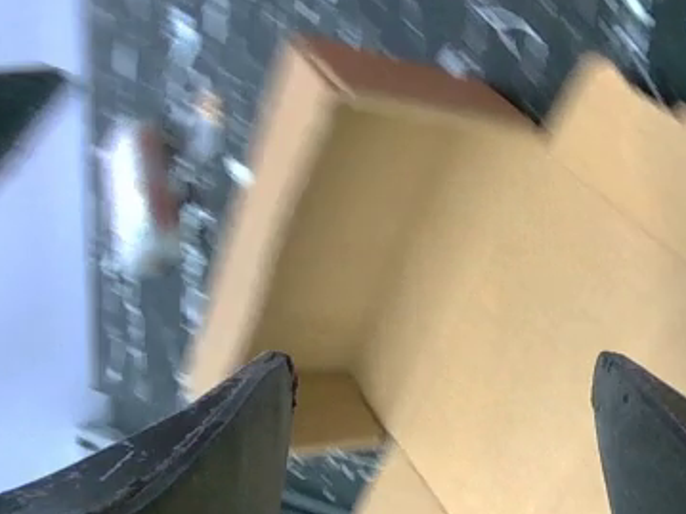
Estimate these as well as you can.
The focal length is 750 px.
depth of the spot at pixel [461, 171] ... 13 inches
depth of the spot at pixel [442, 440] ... 14 inches
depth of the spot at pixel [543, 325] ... 12 inches
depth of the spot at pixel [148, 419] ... 26 inches
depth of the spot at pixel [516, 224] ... 12 inches
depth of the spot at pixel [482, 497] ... 13 inches
